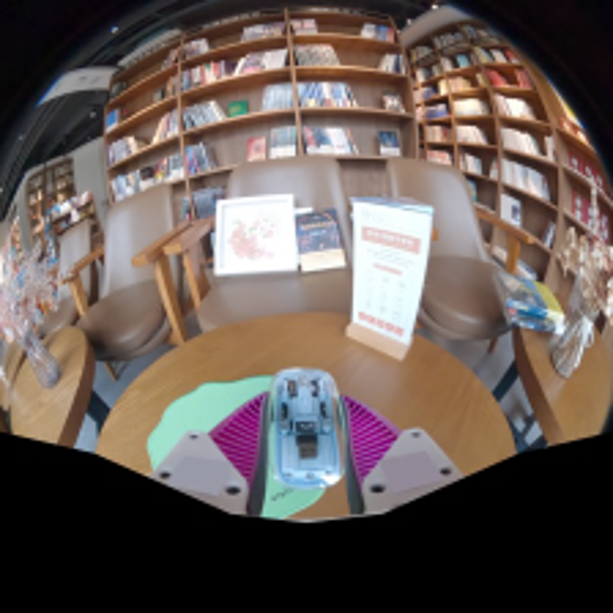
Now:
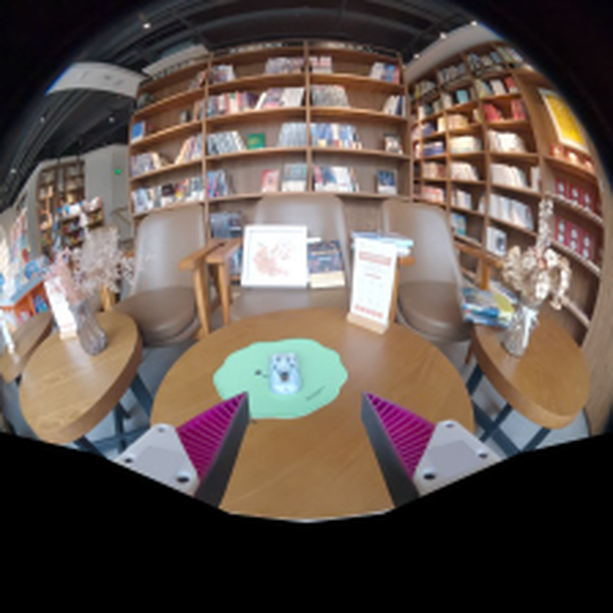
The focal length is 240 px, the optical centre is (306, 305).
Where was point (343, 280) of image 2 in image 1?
[343, 260]
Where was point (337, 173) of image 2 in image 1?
[332, 135]
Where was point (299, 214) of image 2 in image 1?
[284, 181]
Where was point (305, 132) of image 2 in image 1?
[291, 94]
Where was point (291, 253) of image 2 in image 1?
[275, 228]
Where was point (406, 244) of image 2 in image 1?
[426, 212]
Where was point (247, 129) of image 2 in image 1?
[227, 98]
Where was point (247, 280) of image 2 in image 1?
[222, 268]
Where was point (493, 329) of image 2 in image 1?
[540, 335]
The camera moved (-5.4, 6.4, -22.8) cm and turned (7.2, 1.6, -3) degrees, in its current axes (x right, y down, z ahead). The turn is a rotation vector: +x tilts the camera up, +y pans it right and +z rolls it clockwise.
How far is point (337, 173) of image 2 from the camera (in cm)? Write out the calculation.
Same point in image 1: (332, 135)
Lens distortion: too large to triangulate
Depth by eye ≈ 174.6 cm
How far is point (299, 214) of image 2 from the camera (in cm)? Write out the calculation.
Same point in image 1: (284, 181)
Lens distortion: too large to triangulate
Depth by eye ≈ 111.9 cm
